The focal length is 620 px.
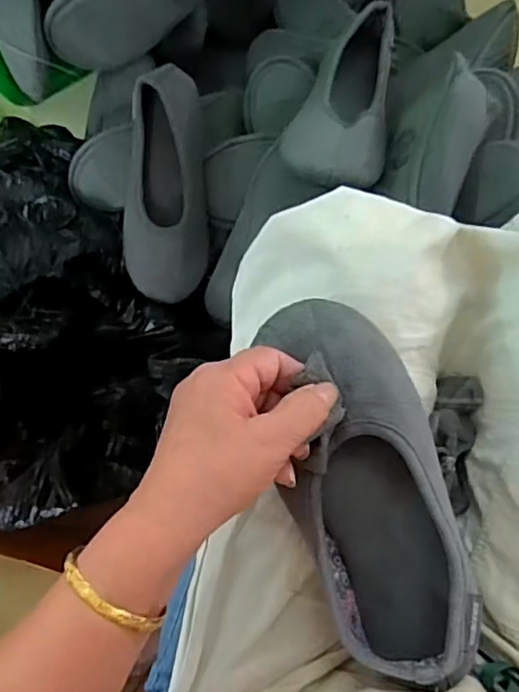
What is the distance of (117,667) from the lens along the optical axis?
0.979ft

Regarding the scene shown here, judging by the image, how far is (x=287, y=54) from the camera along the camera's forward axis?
2.421ft

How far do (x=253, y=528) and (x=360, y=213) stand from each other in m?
0.216

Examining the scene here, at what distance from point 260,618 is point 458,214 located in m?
0.405

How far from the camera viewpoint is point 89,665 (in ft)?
0.933

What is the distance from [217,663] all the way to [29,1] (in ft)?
2.298

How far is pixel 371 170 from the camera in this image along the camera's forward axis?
1.898 ft

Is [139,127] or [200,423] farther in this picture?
[139,127]

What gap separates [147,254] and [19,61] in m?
0.245

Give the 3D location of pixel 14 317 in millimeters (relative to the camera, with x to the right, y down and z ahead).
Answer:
(-273, -28, 691)

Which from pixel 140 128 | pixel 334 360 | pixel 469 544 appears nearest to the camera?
pixel 334 360

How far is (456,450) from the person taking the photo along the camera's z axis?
423 millimetres

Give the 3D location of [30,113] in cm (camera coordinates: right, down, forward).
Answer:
(-34.4, -34.2, 97.1)

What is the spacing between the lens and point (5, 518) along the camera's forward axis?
59.5 centimetres

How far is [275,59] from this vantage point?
2.424ft

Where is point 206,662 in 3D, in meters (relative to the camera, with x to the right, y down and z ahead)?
(-0.035, 0.211, 0.386)

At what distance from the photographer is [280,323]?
1.200ft

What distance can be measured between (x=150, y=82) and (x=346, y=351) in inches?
17.28

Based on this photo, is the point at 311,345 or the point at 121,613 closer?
the point at 121,613

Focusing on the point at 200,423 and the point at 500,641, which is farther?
the point at 500,641

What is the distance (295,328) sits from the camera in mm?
361

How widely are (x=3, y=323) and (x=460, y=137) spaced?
1.586 feet

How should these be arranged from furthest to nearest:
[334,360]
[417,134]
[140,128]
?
1. [140,128]
2. [417,134]
3. [334,360]
